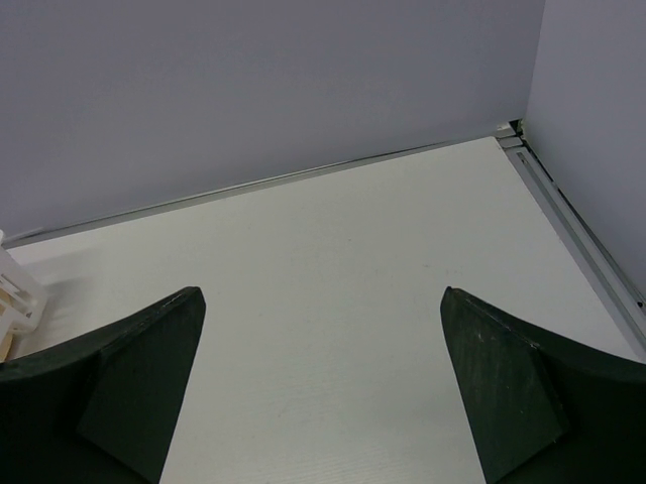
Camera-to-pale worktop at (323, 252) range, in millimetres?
roughly 587 mm
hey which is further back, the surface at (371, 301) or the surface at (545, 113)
the surface at (545, 113)
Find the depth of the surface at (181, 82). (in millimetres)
roughly 601 mm
